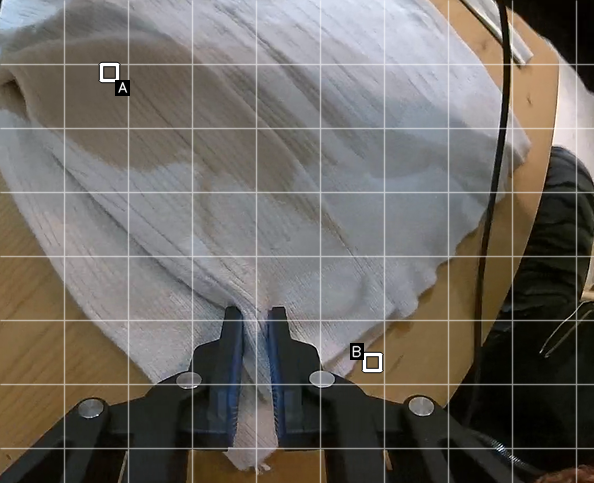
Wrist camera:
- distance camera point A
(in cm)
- 13.3 cm.
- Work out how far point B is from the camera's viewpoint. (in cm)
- 16.5 cm.
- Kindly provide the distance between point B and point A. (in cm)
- 21.2 cm.
